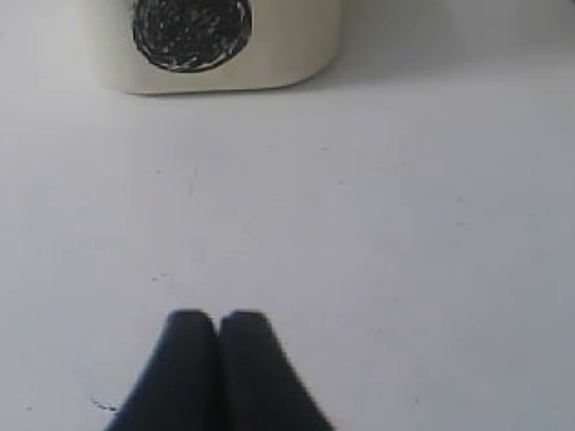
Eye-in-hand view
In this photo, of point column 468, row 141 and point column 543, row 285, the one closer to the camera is point column 543, row 285.
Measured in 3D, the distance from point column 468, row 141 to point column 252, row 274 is 148 mm.
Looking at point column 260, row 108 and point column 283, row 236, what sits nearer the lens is point column 283, row 236.
